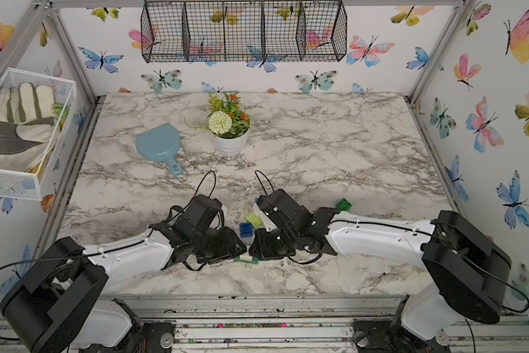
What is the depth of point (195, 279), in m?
0.843
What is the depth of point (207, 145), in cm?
110.8
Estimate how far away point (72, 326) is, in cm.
43.8
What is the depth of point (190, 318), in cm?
80.6
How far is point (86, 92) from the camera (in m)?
1.205
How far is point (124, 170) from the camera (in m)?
1.046
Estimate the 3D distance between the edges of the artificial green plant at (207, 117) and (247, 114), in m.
0.132
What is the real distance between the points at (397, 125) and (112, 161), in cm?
95.5
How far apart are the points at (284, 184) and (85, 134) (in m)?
0.715
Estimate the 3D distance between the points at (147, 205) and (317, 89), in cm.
72.4
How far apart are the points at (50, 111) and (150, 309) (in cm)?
53.4
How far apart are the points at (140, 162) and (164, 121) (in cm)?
17.9
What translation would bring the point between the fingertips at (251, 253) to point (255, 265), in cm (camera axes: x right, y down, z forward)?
0.9, 3.8, 1.9
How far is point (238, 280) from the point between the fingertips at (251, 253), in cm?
7.4
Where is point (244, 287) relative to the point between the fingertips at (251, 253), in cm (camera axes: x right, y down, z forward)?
-1.8, 8.0, -1.2
